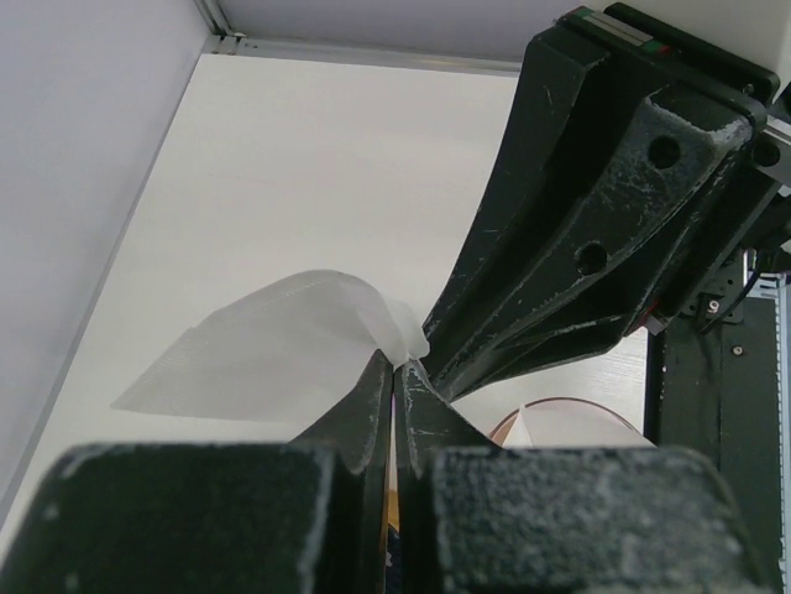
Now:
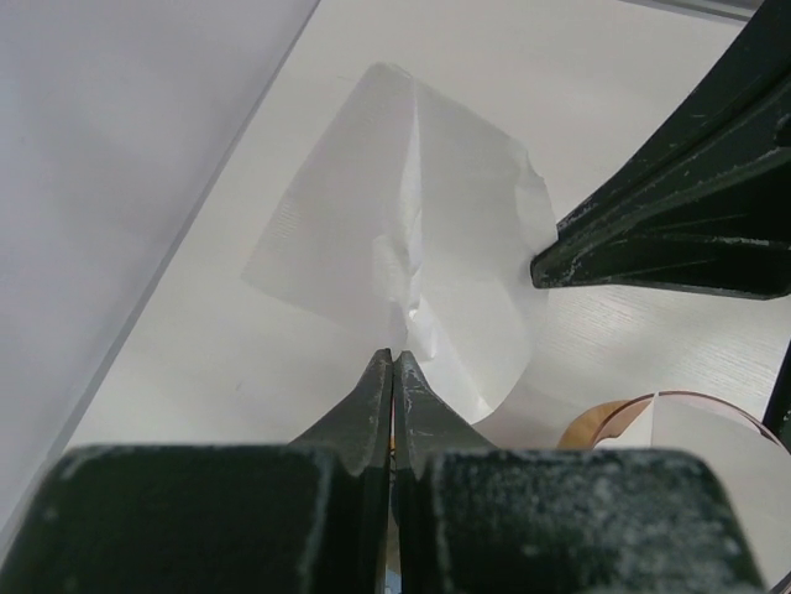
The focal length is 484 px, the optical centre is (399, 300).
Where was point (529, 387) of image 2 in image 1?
hidden
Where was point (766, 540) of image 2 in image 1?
hidden
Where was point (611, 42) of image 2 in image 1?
[447, 106]
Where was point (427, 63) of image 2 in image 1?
[290, 149]
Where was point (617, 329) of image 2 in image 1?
hidden
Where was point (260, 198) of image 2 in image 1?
[150, 303]
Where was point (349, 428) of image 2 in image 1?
on the gripper
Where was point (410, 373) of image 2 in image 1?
on the gripper
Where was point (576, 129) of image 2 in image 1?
[434, 183]
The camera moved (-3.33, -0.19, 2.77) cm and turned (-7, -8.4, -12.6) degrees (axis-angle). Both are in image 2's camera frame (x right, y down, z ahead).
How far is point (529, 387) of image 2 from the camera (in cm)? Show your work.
Match in image 1: hidden, so can't triangulate
Depth by eye ≈ 52.0 cm
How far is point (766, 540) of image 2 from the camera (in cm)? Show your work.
Match in image 1: hidden, so can't triangulate
Depth by eye ≈ 24.9 cm
